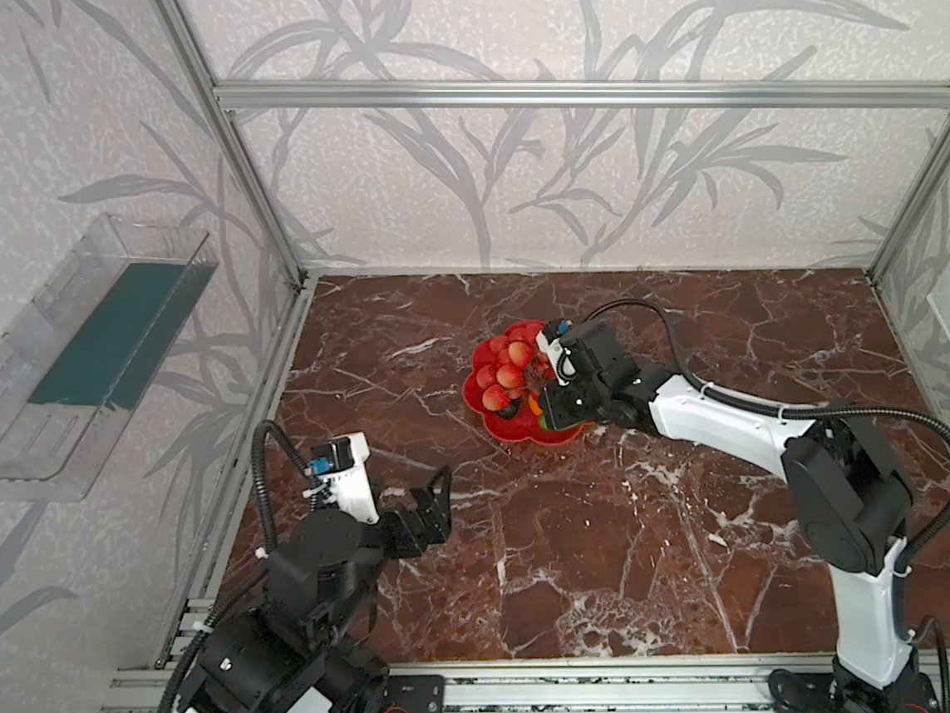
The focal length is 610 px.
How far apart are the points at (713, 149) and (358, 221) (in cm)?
67.5
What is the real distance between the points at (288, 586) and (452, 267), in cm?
83.6
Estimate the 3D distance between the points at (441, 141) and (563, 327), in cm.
42.9
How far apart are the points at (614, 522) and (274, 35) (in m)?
0.884
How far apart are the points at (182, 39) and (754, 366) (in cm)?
103.1
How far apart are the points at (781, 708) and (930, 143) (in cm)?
92.0
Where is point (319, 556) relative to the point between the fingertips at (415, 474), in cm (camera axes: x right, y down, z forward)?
-2.5, 1.2, -22.2
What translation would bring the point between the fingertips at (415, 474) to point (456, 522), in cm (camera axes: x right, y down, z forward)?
1.6, 12.0, 19.6
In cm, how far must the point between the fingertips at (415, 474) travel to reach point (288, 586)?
23.2
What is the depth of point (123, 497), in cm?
80.4
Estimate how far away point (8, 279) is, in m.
0.632
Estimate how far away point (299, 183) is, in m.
1.108
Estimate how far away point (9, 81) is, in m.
0.632
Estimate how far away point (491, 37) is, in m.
0.918
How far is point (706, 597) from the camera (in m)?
0.844
